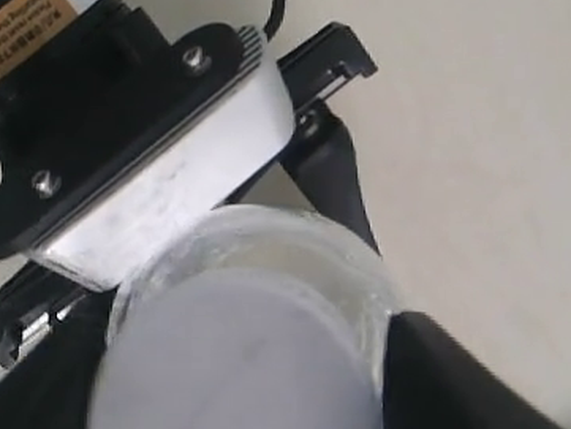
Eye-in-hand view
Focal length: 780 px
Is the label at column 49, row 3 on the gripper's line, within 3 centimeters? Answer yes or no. No
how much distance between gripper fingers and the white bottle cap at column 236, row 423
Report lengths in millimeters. 20 millimeters
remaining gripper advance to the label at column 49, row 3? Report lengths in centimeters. 13.5 centimeters
